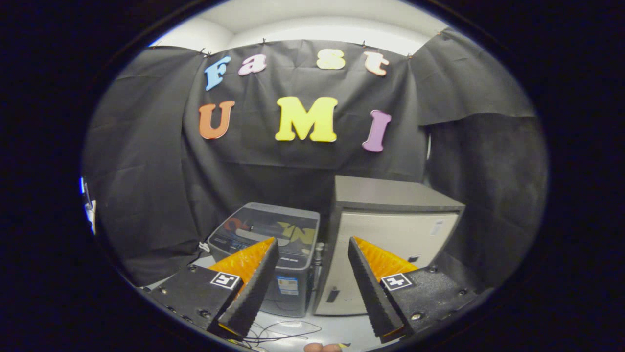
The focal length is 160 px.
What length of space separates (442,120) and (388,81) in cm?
46.8

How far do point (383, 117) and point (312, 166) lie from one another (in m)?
0.556

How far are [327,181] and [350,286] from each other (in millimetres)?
680

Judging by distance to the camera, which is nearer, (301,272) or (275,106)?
(301,272)

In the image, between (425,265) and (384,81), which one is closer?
(425,265)

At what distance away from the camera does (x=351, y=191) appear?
40.6cm

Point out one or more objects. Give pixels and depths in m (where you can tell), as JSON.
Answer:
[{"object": "washing machine", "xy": [293, 261], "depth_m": 0.417}, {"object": "white bench", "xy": [341, 331]}, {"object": "taller pale cabinet", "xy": [391, 230], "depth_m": 0.326}]

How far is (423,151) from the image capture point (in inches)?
30.72

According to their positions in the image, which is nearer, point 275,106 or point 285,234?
point 285,234

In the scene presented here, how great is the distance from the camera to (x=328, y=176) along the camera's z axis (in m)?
0.937

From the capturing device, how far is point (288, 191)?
978mm

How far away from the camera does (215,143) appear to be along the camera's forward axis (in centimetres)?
94.2

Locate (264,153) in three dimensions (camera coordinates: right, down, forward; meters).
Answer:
(-0.294, -0.160, 0.928)

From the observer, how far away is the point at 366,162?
90.7cm

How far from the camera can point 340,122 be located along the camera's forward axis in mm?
848

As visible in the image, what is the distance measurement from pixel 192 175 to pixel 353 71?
4.752 feet

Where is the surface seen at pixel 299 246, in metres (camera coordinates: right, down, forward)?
(-0.045, 0.273, 0.481)

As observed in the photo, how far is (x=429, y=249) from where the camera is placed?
0.317 meters
